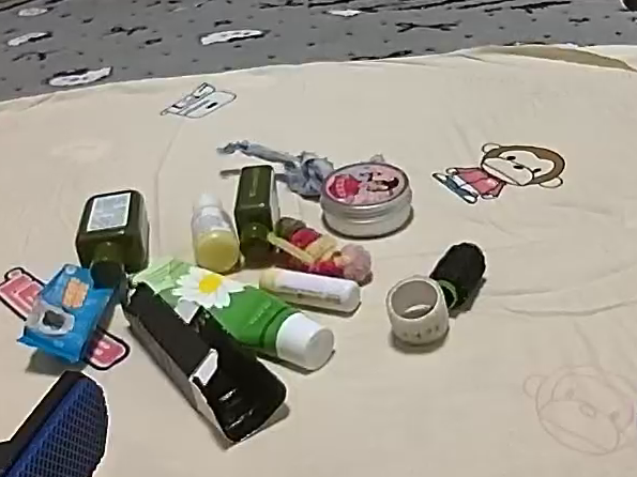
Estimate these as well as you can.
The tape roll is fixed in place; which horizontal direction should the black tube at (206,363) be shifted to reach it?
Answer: right
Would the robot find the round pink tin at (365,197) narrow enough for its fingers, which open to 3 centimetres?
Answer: no
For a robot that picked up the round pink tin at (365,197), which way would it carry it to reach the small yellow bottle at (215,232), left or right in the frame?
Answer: left
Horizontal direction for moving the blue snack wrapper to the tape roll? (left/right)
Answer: right
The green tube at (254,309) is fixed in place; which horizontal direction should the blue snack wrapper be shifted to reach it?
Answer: right
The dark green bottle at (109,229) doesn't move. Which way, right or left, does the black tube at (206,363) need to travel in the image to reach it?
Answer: left
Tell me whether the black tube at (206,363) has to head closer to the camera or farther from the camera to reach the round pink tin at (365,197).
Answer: farther
